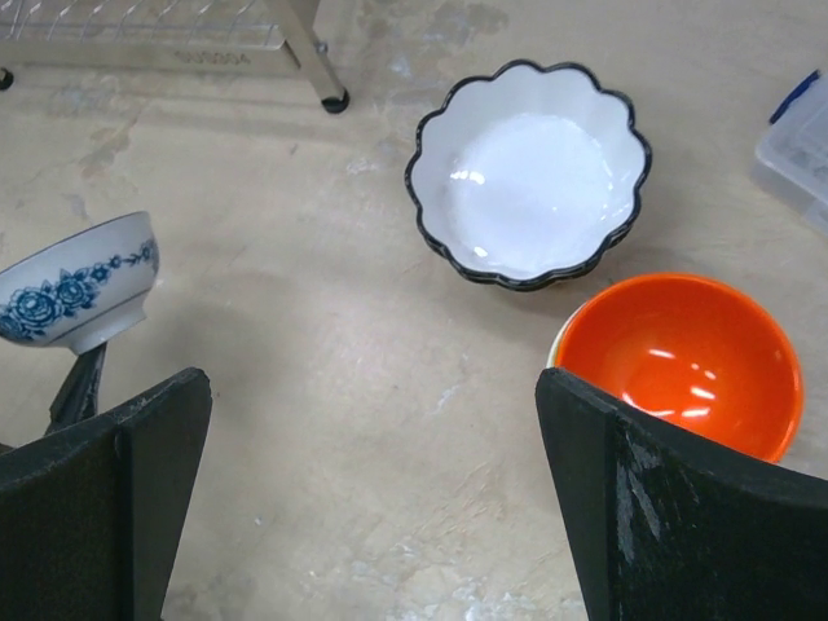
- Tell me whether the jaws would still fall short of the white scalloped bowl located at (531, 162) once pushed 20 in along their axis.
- no
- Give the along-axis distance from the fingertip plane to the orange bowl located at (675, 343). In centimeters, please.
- approximately 9.7 cm
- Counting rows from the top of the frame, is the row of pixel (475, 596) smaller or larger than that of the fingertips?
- larger
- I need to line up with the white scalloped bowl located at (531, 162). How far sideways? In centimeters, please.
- 10.2 cm to the right
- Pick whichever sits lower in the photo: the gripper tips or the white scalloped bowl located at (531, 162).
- the gripper tips
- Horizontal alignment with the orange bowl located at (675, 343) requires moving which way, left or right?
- right
